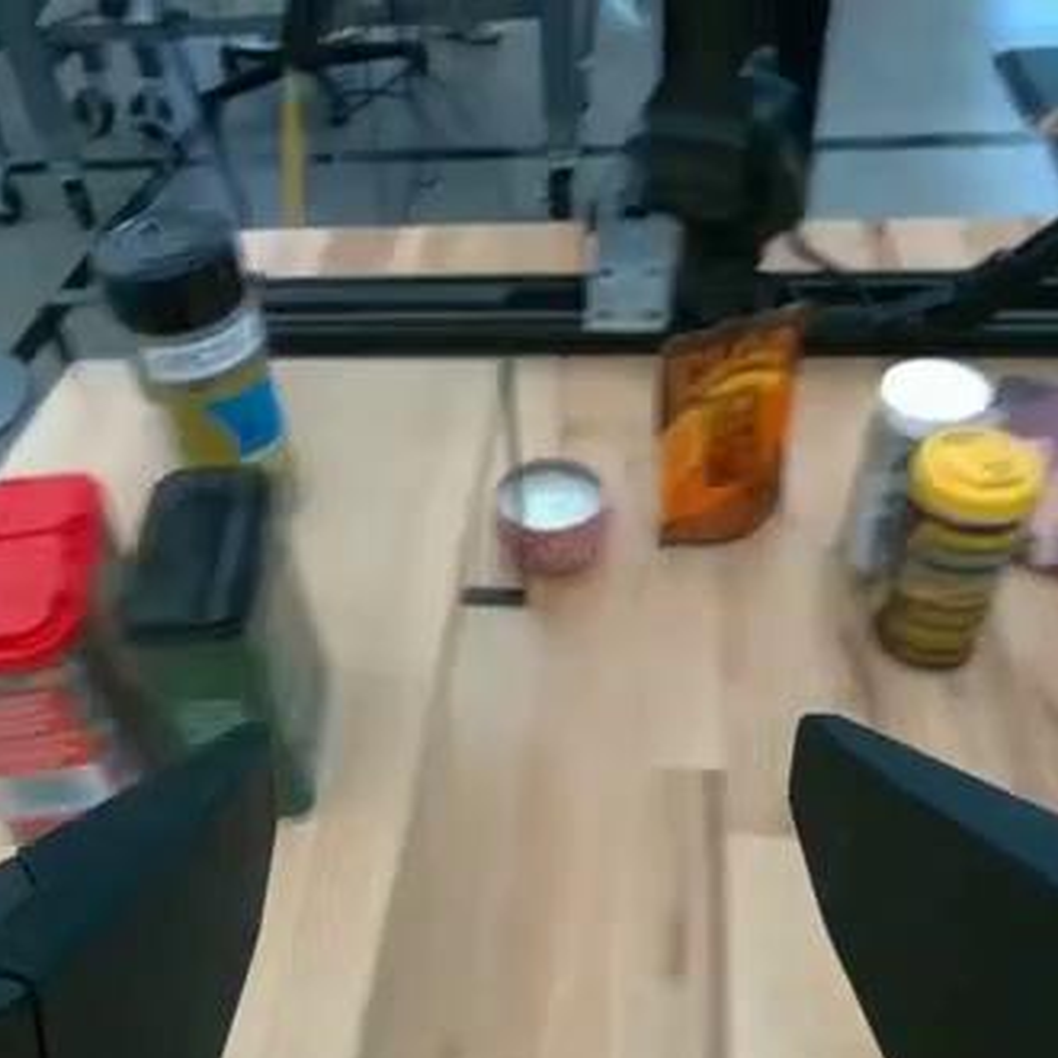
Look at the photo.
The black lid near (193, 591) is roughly 1.2 in across.
